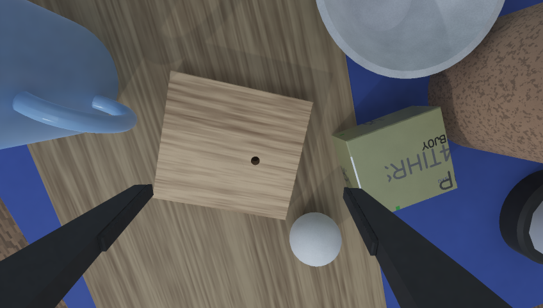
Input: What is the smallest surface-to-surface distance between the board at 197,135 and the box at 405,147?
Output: 25 mm
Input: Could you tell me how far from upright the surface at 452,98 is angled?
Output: 0 degrees
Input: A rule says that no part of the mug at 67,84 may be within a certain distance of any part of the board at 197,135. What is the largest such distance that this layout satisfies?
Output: 21 mm
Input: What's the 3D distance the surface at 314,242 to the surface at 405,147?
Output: 98 mm
